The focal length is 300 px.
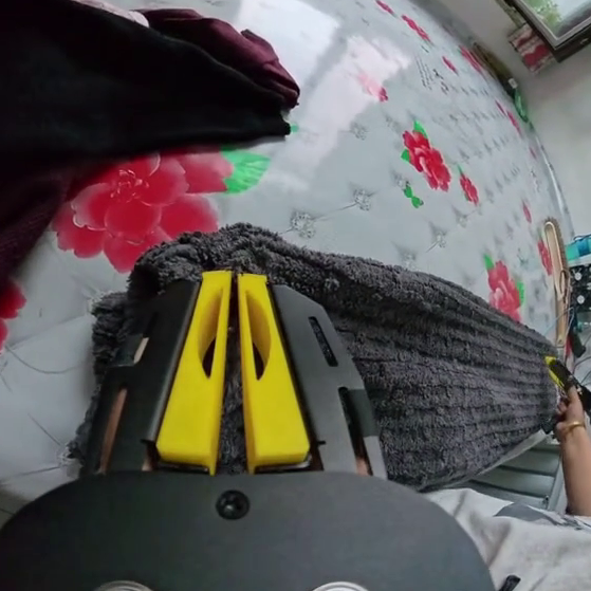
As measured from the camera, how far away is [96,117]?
0.23 meters

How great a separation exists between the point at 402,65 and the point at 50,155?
3.020 feet

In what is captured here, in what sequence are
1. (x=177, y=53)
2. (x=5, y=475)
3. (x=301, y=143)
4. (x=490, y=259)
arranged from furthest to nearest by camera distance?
1. (x=490, y=259)
2. (x=301, y=143)
3. (x=177, y=53)
4. (x=5, y=475)

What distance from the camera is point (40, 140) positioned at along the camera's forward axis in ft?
0.60

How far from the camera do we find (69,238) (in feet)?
0.84

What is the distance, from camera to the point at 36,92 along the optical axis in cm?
16.3

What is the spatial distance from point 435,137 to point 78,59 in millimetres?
755

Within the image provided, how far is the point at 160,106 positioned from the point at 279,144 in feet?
0.58

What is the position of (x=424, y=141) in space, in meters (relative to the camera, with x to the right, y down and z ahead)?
(0.316, -0.350, 0.618)

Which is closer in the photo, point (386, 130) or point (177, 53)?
point (177, 53)

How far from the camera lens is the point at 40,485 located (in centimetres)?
19.8

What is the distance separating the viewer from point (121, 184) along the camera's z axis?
0.955 feet

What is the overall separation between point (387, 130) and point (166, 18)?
1.485ft

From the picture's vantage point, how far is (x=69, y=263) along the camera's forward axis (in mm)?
255

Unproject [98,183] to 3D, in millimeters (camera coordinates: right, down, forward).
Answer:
(-225, -130, 279)

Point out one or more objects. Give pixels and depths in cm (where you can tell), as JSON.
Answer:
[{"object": "dark gray wool pants", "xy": [426, 350]}, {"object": "flowered bed", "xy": [363, 65], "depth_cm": 57.7}]

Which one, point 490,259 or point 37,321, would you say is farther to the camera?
point 490,259

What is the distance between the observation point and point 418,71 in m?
0.74
